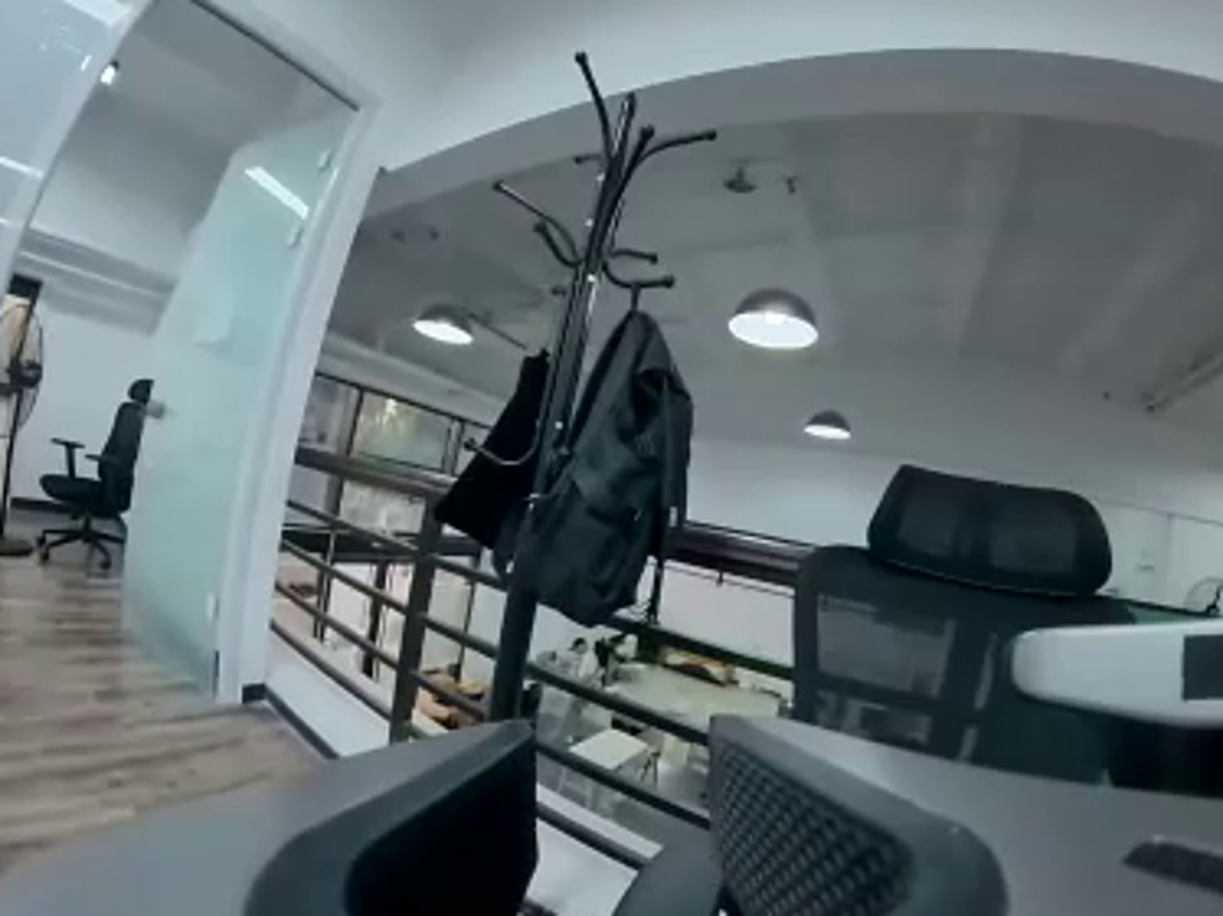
| depth at the backpack located at (613, 502) (cm) | 56.7 |
| length of the backpack located at (613, 502) (cm) | 36.3 |
| the backpack located at (613, 502) breadth (cm) | 15.7 |
